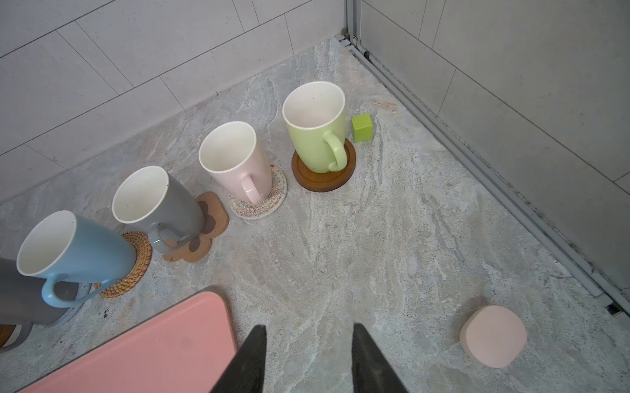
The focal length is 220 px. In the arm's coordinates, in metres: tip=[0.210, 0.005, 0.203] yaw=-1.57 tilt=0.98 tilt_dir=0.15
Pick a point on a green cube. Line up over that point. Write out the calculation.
Green cube: at (362, 121)
Going straight down, the gripper lands at: (342, 337)
Gap right in the image ≈ 0.055 m
Gap up in the image ≈ 0.290 m
Image right, in the arm's axes = (cos(yaw), sin(yaw)) = (cos(-1.57), sin(-1.57)) = (0.001, -1.000)
Image up, in the arm's axes = (-sin(yaw), cos(yaw)) = (1.000, 0.001)
Move = gap right × image right + gap up × image up = 0.055 × (0.001, -1.000) + 0.290 × (1.000, 0.001) = (0.290, -0.055) m
Target = tip + move = (0.210, 0.005) + (0.290, -0.055) = (0.500, -0.050) m
Distance to move = √(0.290² + (-0.055)²) = 0.295 m
Lined up already (within 0.02 m)? 0.295 ≥ 0.02, so no
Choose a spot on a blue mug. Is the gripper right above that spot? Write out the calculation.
Blue mug: at (71, 250)
Going straight down, the gripper lands at: (342, 337)
Gap right in the image ≈ -0.322 m
Gap up in the image ≈ 0.085 m
Image right, in the arm's axes = (cos(yaw), sin(yaw)) = (cos(-1.57), sin(-1.57)) = (0.001, -1.000)
Image up, in the arm's axes = (-sin(yaw), cos(yaw)) = (1.000, 0.001)
Move = gap right × image right + gap up × image up = -0.322 × (0.001, -1.000) + 0.085 × (1.000, 0.001) = (0.085, 0.322) m
Target = tip + move = (0.210, 0.005) + (0.085, 0.322) = (0.295, 0.327) m
Distance to move = √(0.085² + 0.322²) = 0.333 m
Lined up (within 0.02 m)? 0.333 ≥ 0.02, so no
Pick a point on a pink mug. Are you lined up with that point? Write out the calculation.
Pink mug: at (233, 157)
Going straight down, the gripper lands at: (342, 337)
Gap right in the image ≈ -0.143 m
Gap up in the image ≈ 0.221 m
Image right, in the arm's axes = (cos(yaw), sin(yaw)) = (cos(-1.57), sin(-1.57)) = (0.001, -1.000)
Image up, in the arm's axes = (-sin(yaw), cos(yaw)) = (1.000, 0.001)
Move = gap right × image right + gap up × image up = -0.143 × (0.001, -1.000) + 0.221 × (1.000, 0.001) = (0.221, 0.143) m
Target = tip + move = (0.210, 0.005) + (0.221, 0.143) = (0.431, 0.148) m
Distance to move = √(0.221² + 0.143²) = 0.263 m
Lined up (within 0.02 m)? 0.263 ≥ 0.02, so no
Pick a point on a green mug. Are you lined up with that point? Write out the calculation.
Green mug: at (313, 108)
Going straight down, the gripper lands at: (342, 337)
Gap right in the image ≈ -0.015 m
Gap up in the image ≈ 0.274 m
Image right, in the arm's axes = (cos(yaw), sin(yaw)) = (cos(-1.57), sin(-1.57)) = (0.001, -1.000)
Image up, in the arm's axes = (-sin(yaw), cos(yaw)) = (1.000, 0.001)
Move = gap right × image right + gap up × image up = -0.015 × (0.001, -1.000) + 0.274 × (1.000, 0.001) = (0.274, 0.015) m
Target = tip + move = (0.210, 0.005) + (0.274, 0.015) = (0.484, 0.020) m
Distance to move = √(0.274² + 0.015²) = 0.274 m
Lined up (within 0.02 m)? 0.274 ≥ 0.02, so no
